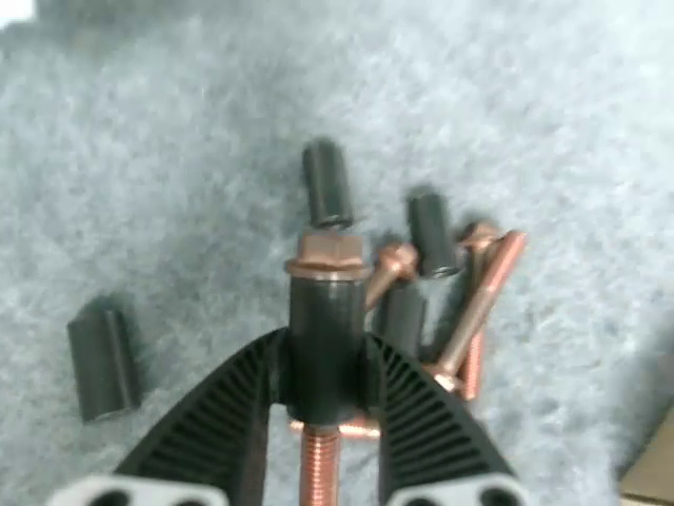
(1) How far away from the viewer does the copper bolt near (328, 256) sit, in millimetres? No need to be exact. Number only.
Solution: 116
(2) Does the point at (305, 308) appear deeper in the image than the point at (417, 20)?
Solution: no
(3) Where along the depth axis is the black sleeve near (321, 364), counting from the camera, in millimetres? No need to be exact. Number only.
Solution: 114
(4) How far is the point at (639, 149) from me, looking through this camera, in millimetres? No need to be exact. Number only.
Solution: 257
(5) How much further from the lens than the point at (251, 388) is the point at (243, 103), in millimetres? No need to be exact. Number only.
Solution: 108
